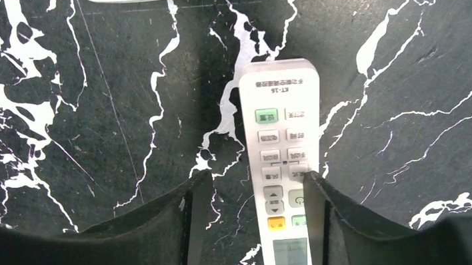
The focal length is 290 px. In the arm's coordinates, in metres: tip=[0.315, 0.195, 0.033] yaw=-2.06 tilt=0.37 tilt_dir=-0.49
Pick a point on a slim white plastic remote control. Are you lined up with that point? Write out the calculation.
Slim white plastic remote control: at (279, 84)
Spot straight below the gripper: (255, 175)
Error right in the picture ~ 0.011 m
Error up in the picture ~ 0.050 m
Picture right, in the arm's axes = (cos(yaw), sin(yaw)) = (cos(-2.06), sin(-2.06)) = (-0.470, -0.883)
Picture up, in the arm's axes = (-sin(yaw), cos(yaw)) = (0.883, -0.470)
Move = error right * picture right + error up * picture up = 0.011 * (-0.470, -0.883) + 0.050 * (0.883, -0.470) = (0.039, -0.033) m
Target = tip + move = (0.315, 0.195) + (0.039, -0.033) = (0.354, 0.162) m
Distance to move = sqrt(0.039**2 + (-0.033)**2) = 0.051 m
Lined up (within 0.02 m)? 0.051 >= 0.02, so no
